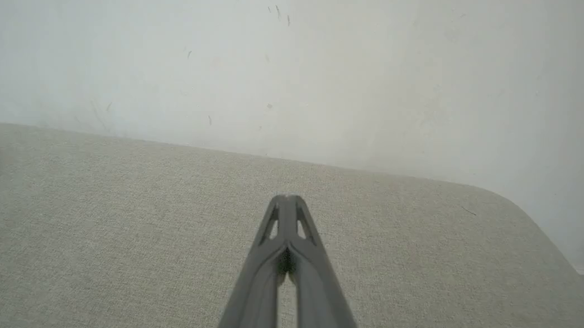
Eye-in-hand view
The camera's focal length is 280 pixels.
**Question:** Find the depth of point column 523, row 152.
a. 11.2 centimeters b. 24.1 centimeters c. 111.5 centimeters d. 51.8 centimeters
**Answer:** d

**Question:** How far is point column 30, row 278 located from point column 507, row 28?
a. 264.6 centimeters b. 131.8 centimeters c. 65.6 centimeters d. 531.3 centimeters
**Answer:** c

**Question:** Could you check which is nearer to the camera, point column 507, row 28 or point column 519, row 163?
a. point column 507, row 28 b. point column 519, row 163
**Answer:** a

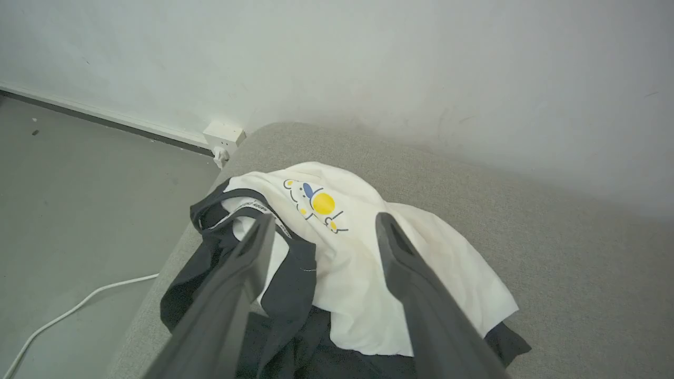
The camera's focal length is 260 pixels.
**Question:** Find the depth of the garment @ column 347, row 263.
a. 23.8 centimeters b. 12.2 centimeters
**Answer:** a

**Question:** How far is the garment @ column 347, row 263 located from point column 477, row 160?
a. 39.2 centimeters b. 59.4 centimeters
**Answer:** a

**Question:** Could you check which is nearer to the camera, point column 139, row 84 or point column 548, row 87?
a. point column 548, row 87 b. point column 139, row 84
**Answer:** a

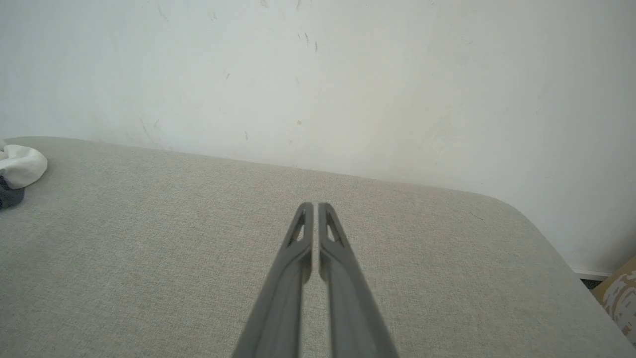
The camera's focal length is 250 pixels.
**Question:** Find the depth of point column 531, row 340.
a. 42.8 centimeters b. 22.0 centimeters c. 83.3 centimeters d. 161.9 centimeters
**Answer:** b

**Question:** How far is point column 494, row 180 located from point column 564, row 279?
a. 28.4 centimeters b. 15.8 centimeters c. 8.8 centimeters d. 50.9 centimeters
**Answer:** a

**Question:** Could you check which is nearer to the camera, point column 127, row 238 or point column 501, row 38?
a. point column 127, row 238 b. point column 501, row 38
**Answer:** a

